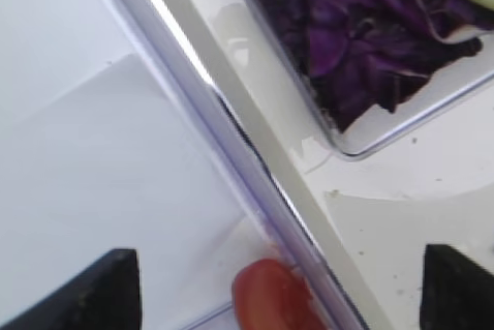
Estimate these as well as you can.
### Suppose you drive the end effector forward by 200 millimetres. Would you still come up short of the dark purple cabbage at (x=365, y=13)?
no

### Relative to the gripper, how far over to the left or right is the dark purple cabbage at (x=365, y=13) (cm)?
right 3.5 centimetres

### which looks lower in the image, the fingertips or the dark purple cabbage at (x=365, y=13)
the fingertips

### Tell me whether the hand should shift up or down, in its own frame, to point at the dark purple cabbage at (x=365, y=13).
up

